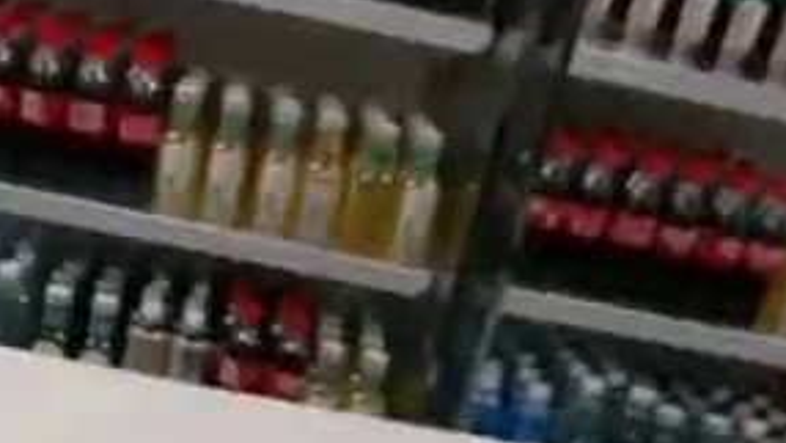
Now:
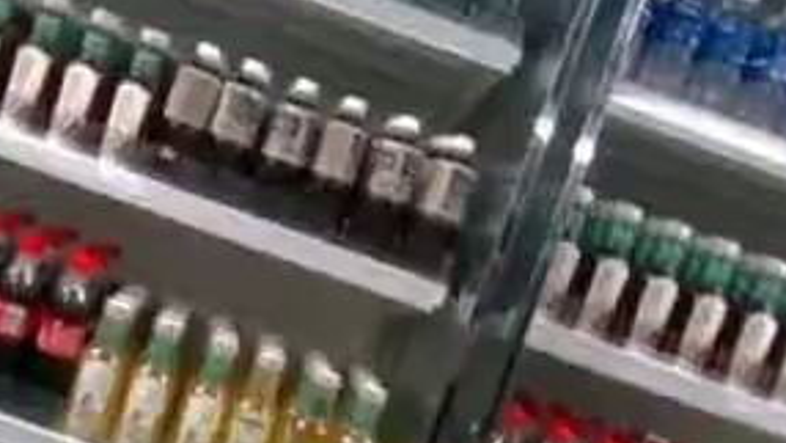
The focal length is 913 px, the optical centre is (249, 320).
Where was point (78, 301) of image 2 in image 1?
[149, 91]
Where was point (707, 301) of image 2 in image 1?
[747, 5]
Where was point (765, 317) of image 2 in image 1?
out of view
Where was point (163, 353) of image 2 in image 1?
[234, 129]
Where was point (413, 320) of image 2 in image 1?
[462, 63]
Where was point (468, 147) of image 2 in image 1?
out of view
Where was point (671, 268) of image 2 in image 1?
out of view
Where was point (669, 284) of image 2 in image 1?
out of view
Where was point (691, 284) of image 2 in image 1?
out of view
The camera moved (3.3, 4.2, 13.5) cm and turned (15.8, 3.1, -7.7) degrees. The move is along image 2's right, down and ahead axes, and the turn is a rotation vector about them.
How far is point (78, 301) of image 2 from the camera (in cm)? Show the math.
Match in image 1: (149, 91)
Lens distortion: small
With the camera's turn undone = (149, 91) rotated by (-15.8, -3.1, 7.7) degrees = (117, 332)
Disparity in x = 117 - 78 = 39 px
Pixels from centre = 117 - 249 = -132 px
Depth = (focal length * move right - pixels from centre * move ahead) / disparity = (913 * 3.3 - (-132) * 13.5) / 39 = (3012.9 - (-1782)) / 39 = 4794.9 / 39 = 122.9 cm
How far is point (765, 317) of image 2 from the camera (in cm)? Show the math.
Match in image 1: out of view, so can't triangulate
Depth by eye ≈ 124.4 cm
